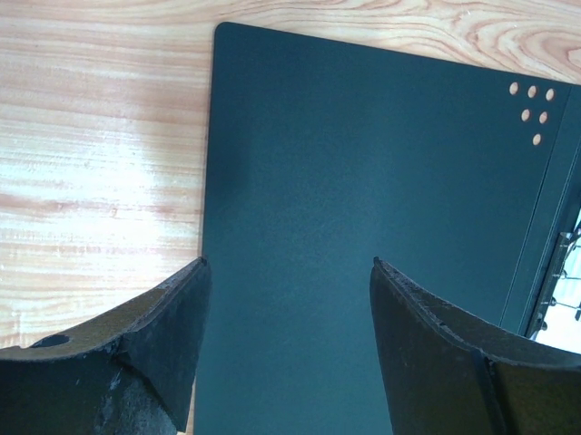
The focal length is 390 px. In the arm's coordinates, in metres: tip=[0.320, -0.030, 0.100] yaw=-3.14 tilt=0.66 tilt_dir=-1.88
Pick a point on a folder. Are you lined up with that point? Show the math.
Folder: at (408, 159)
Where the gripper would land if lowered straight down: (255, 211)
Offset right in the image ≈ 0.097 m
Offset up in the image ≈ 0.031 m
Image right, in the arm's axes = (cos(yaw), sin(yaw)) = (cos(-3.14), sin(-3.14)) = (-1.000, -0.002)
Image up, in the arm's axes = (-sin(yaw), cos(yaw)) = (0.002, -1.000)
Move = offset right × image right + offset up × image up = 0.097 × (-1.000, -0.002) + 0.031 × (0.002, -1.000) = (-0.097, -0.031) m
Target = tip + move = (0.320, -0.030) + (-0.097, -0.031) = (0.223, -0.061) m
Length of the move = √((-0.097)² + (-0.031)²) = 0.102 m
Lined up (within 0.02 m)? 0.102 ≥ 0.02, so no
